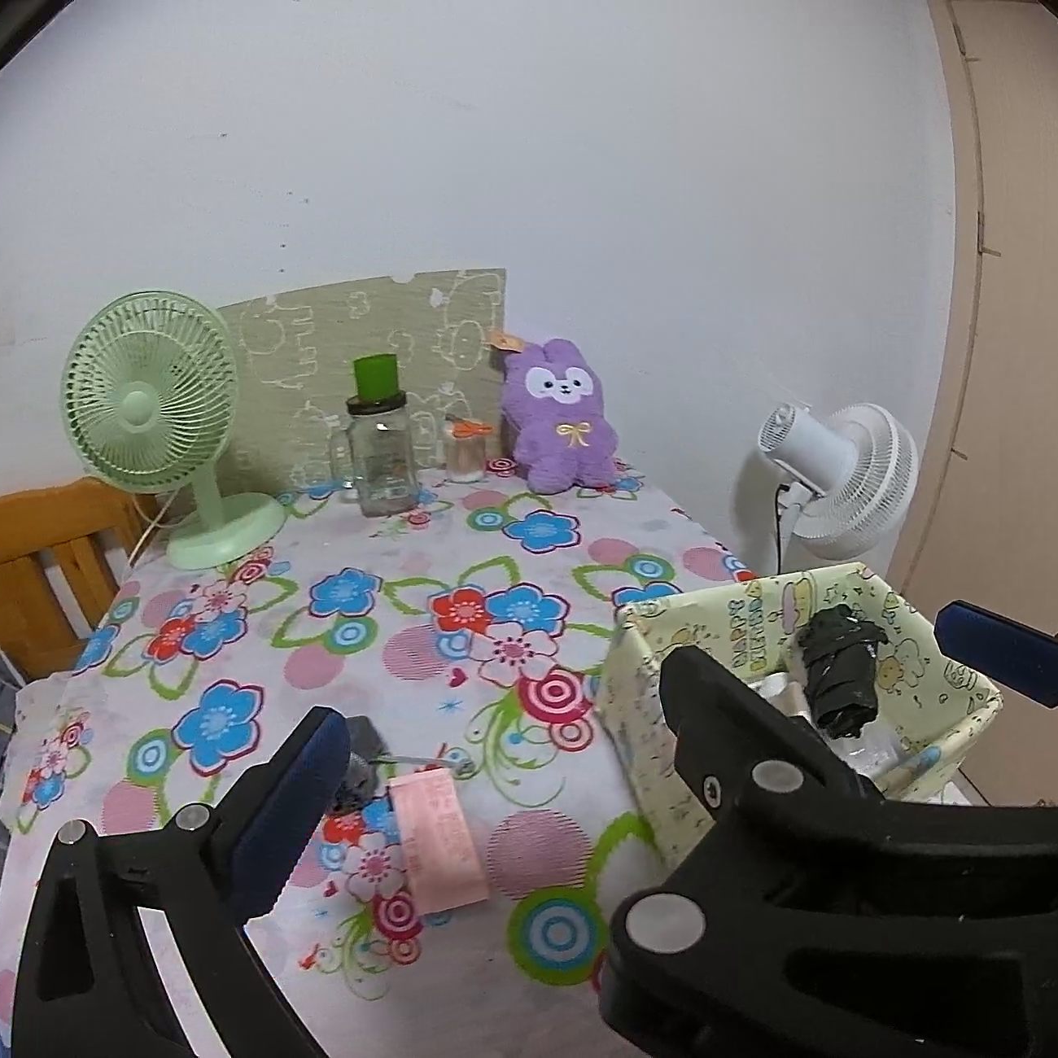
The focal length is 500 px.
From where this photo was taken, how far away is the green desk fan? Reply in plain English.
The depth at the green desk fan is 13.1 inches.
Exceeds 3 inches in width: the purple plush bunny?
yep
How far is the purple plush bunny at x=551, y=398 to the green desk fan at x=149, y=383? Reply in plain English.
The distance from the purple plush bunny at x=551, y=398 to the green desk fan at x=149, y=383 is 18.6 inches.
